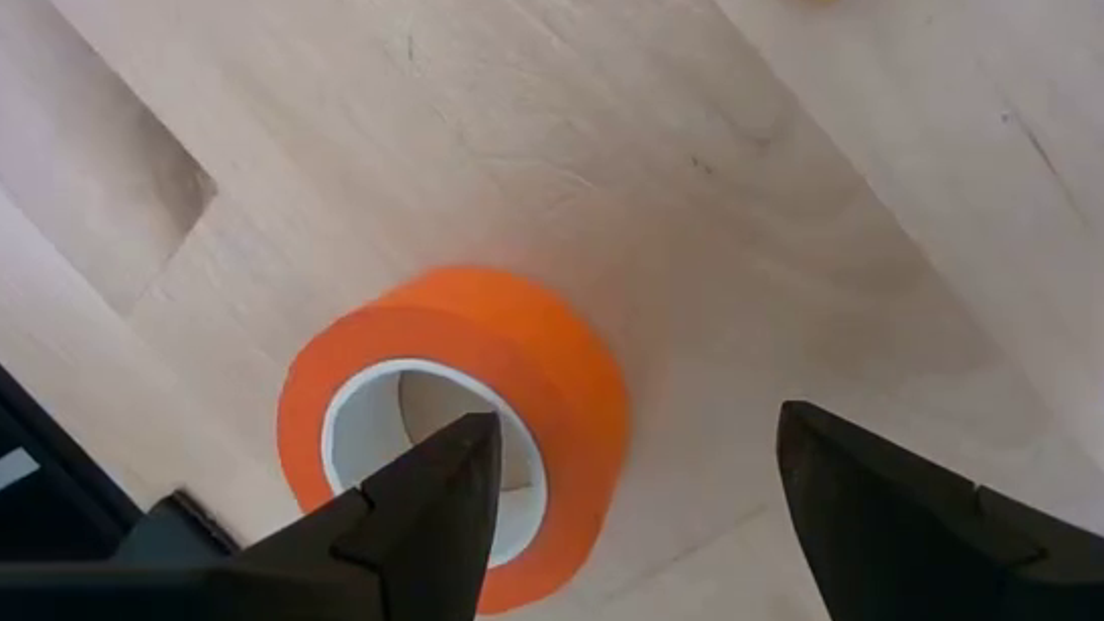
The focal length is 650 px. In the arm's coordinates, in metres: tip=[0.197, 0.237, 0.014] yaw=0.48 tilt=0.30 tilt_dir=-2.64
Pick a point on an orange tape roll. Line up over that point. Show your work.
Orange tape roll: pixel (583, 399)
Going straight down, the gripper lands at: (657, 383)
Error right in the image ≈ -0.009 m
Error up in the image ≈ 0.005 m, after correcting for the viewing angle (in raw pixels, the point is below the landing spot)
Image right, in the arm's axes = (cos(yaw), sin(yaw)) = (cos(0.48), sin(0.48)) = (0.887, 0.462)
Image up, in the arm's axes = (-sin(yaw), cos(yaw)) = (-0.462, 0.887)
Move = error right × image right + error up × image up = -0.009 × (0.887, 0.462) + 0.005 × (-0.462, 0.887) = (-0.010, 0.000) m
New position = tip + move = (0.197, 0.237) + (-0.010, 0.000) = (0.187, 0.237) m
Length of the move = √((-0.010)² + 0.000²) = 0.010 m
Already lined up (within 0.02 m)? 0.010 < 0.02, so yes
